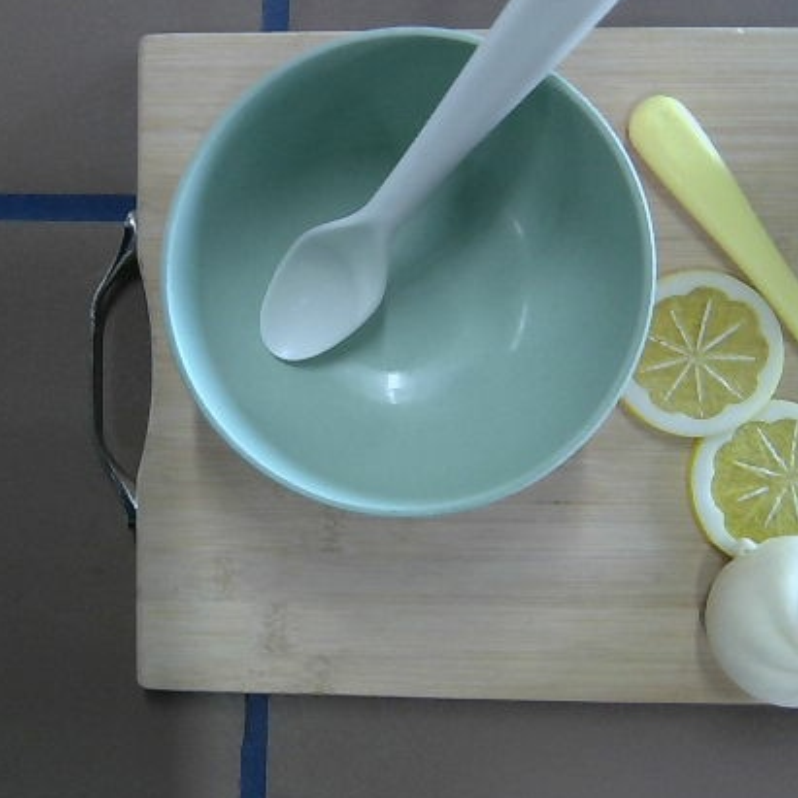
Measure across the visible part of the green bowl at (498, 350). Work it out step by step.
Actual size ≈ 13.5 cm
Edges: (189, 170), (625, 379)
Size in the image = √((625 - 189)² + (379 - 170)²) = 484 px
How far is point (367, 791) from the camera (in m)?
0.344
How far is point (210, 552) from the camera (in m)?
0.329
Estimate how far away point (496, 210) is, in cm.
28.6
